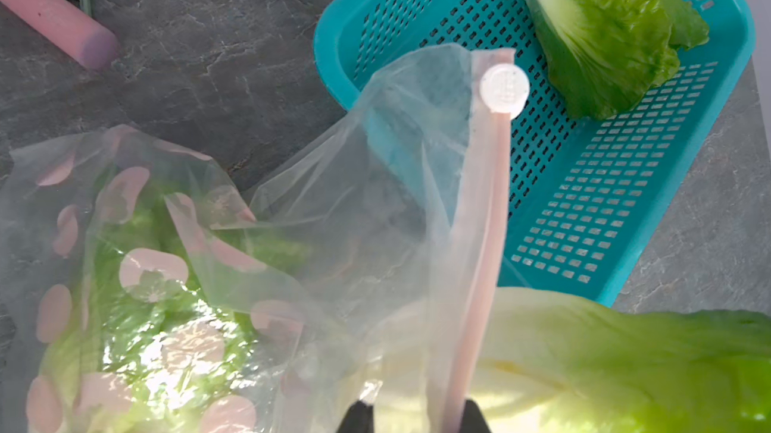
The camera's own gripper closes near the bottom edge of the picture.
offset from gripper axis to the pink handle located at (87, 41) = Left by 187 mm, then up by 59 mm
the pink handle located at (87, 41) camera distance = 236 mm
